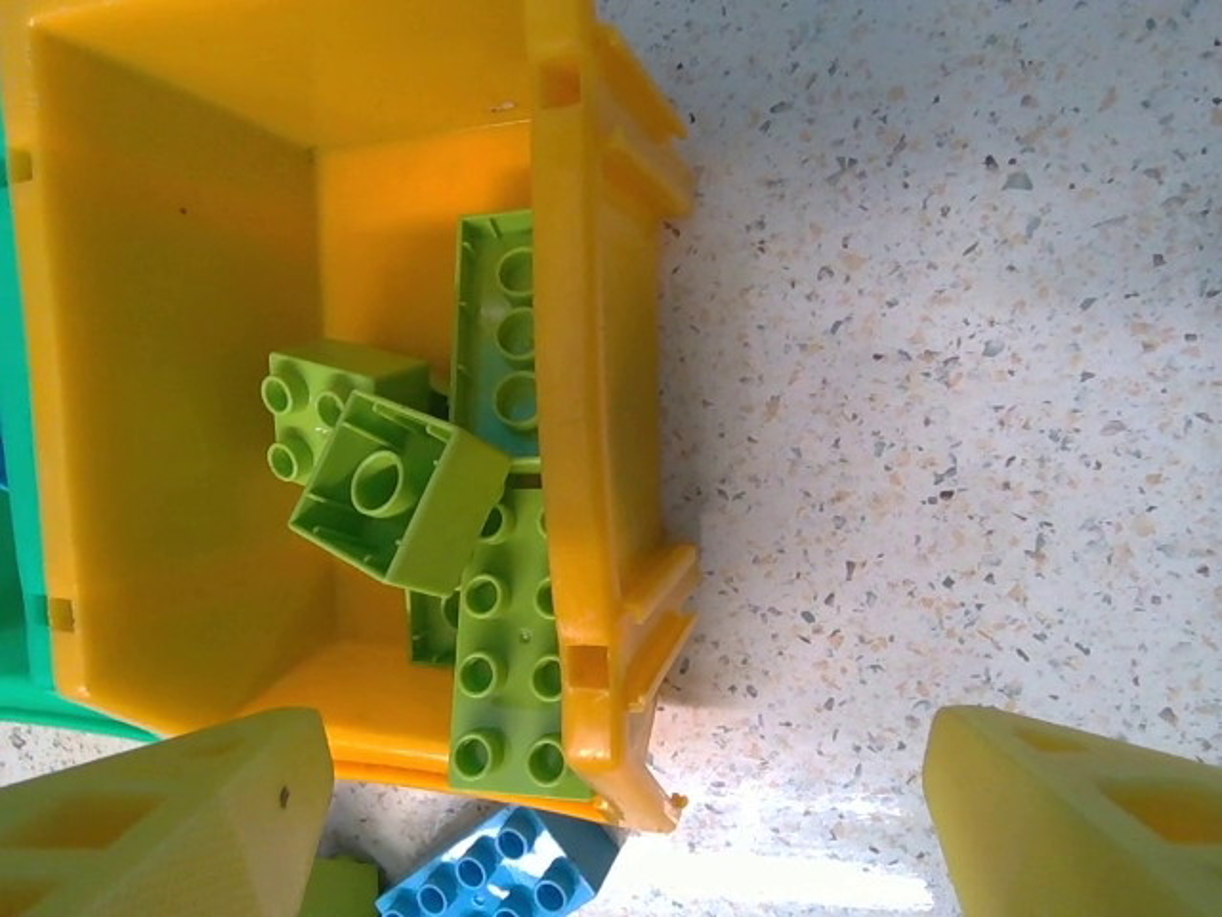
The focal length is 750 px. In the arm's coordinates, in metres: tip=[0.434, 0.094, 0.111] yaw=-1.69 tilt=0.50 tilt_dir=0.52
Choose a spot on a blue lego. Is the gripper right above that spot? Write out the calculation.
Blue lego: pixel (499, 877)
Where the gripper would land: (746, 579)
Offset right in the picture: about -0.063 m
Offset up in the picture: about -0.081 m
Picture right, in the arm's axes = (cos(yaw), sin(yaw)) = (cos(-1.69), sin(-1.69)) = (-0.119, -0.993)
Picture up, in the arm's axes = (-sin(yaw), cos(yaw)) = (0.993, -0.119)
Move = offset right * picture right + offset up * picture up = -0.063 * (-0.119, -0.993) + (-0.081) * (0.993, -0.119) = (-0.073, 0.072) m
Goal = tip + move = (0.434, 0.094) + (-0.073, 0.072) = (0.361, 0.166) m
Distance to move = sqrt((-0.073)^2 + 0.072^2) = 0.103 m
Lined up (within 0.02 m)? 0.103 >= 0.02, so no
